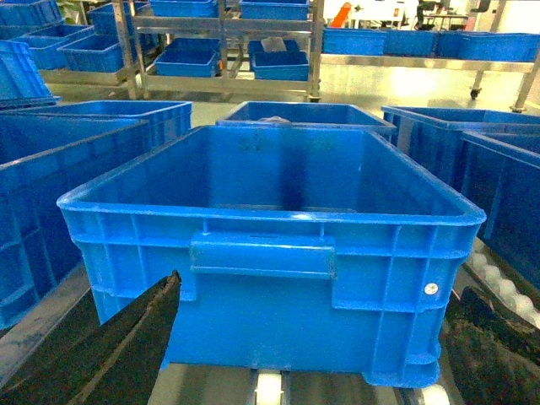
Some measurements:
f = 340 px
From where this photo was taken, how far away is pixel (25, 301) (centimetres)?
approximately 35.8 centimeters

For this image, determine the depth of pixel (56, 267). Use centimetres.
approximately 40.0 centimeters

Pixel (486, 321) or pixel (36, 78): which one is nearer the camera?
pixel (486, 321)

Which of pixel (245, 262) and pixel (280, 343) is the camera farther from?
pixel (280, 343)

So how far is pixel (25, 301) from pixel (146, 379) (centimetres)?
approximately 37.2 centimeters

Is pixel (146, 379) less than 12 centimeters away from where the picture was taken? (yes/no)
yes

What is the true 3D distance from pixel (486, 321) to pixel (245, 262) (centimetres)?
approximately 17.0 centimeters

